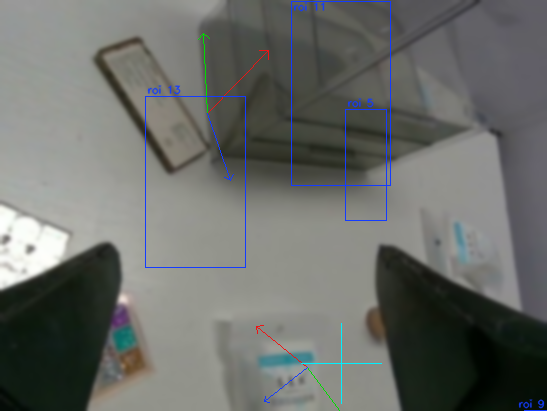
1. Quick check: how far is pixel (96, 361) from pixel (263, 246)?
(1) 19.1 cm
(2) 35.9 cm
2
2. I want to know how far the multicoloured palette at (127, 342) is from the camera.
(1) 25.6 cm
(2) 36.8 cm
2
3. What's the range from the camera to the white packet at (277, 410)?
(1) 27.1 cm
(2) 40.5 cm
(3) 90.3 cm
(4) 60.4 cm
2
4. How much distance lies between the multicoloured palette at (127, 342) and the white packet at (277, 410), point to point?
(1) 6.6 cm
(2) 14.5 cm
2
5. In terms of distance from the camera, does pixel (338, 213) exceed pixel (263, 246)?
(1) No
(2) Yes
2
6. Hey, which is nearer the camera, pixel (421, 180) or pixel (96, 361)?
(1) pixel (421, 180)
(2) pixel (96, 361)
2
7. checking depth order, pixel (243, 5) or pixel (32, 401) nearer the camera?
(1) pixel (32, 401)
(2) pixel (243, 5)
1
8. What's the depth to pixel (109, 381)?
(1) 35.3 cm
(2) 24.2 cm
1
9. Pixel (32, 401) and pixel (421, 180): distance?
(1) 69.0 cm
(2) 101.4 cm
1
